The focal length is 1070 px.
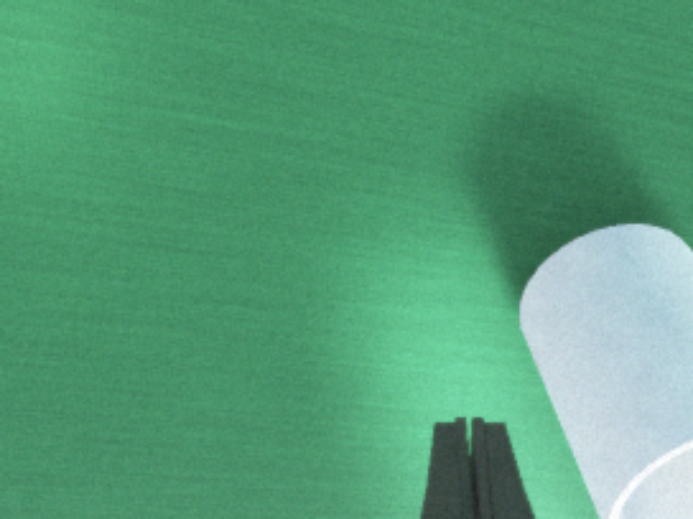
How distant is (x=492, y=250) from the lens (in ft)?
1.346

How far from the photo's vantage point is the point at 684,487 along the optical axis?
40.4 centimetres

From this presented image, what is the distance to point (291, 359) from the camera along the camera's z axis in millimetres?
431

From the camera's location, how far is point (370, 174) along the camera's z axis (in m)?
0.378

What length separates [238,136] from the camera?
0.359 m

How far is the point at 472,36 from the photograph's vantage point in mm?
349

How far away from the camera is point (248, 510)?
0.487m

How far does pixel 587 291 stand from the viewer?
1.293 ft
